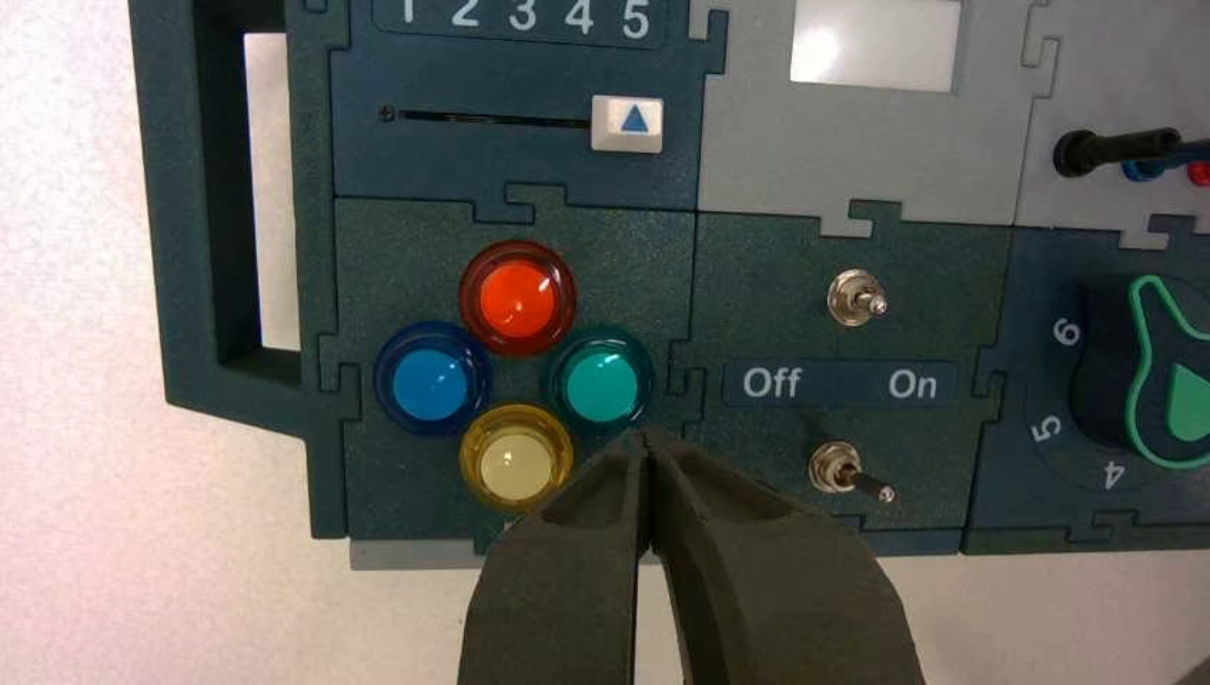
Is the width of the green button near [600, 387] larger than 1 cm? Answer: yes
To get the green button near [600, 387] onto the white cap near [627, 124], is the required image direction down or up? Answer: up
